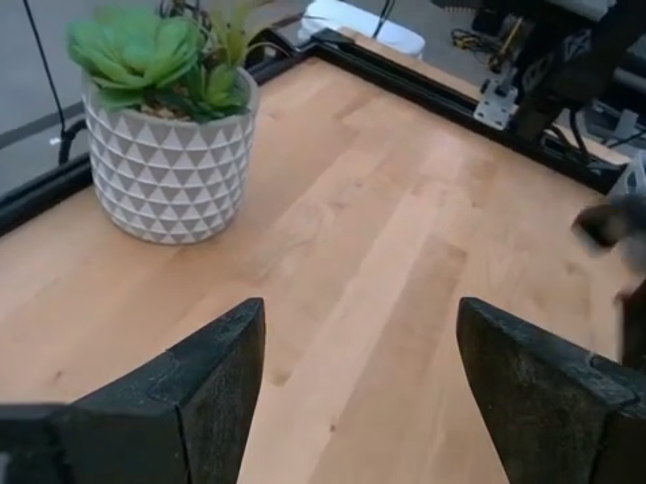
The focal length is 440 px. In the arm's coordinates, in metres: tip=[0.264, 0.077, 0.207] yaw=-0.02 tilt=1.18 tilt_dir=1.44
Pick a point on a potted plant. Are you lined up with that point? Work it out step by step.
Potted plant: at (171, 92)
Going straight down, the gripper lands: below the image
Offset right in the image ≈ -0.102 m
Offset up in the image ≈ 0.227 m
Image right, in the arm's axes = (cos(yaw), sin(yaw)) = (cos(-0.02), sin(-0.02)) = (1.000, -0.020)
Image up, in the arm's axes = (-sin(yaw), cos(yaw)) = (0.020, 1.000)
Move = offset right * image right + offset up * image up = -0.102 * (1.000, -0.020) + 0.227 * (0.020, 1.000) = (-0.097, 0.229) m
Goal = tip + move = (0.264, 0.077) + (-0.097, 0.229) = (0.167, 0.306) m
Length of the move = sqrt((-0.097)^2 + 0.229^2) = 0.249 m
Lined up (within 0.02 m)? 0.249 >= 0.02, so no
